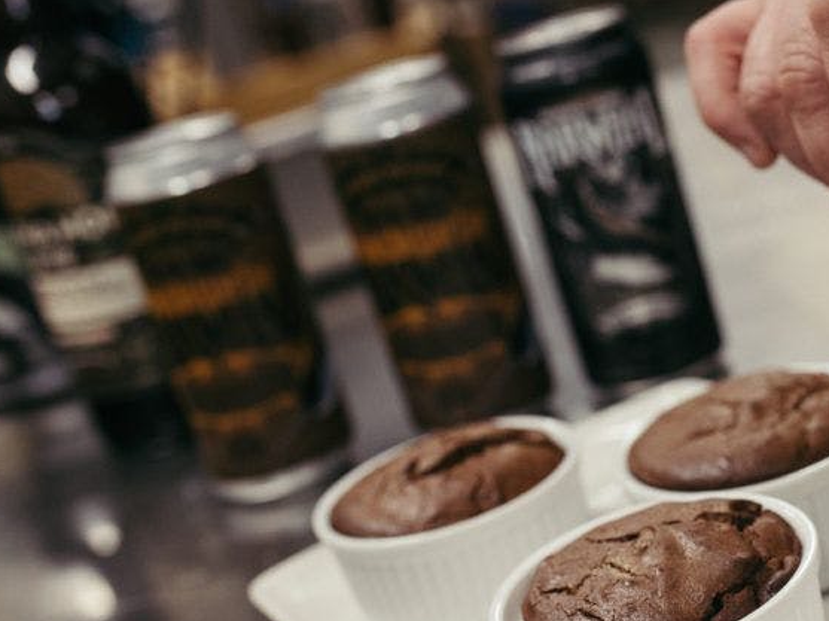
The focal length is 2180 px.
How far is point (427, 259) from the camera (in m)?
0.864
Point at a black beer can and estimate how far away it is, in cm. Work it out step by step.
Location: (609, 195)
Endpoints: (557, 15), (661, 376)
Span in the image = √((661 - 557)² + (376 - 15)²) = 376 px
Actual span ≈ 14.8 cm
Depth = focal length · actual span / span in the image = 2180 · 14.8 / 376 = 85.8 cm
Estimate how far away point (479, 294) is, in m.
0.876
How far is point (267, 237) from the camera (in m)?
0.894
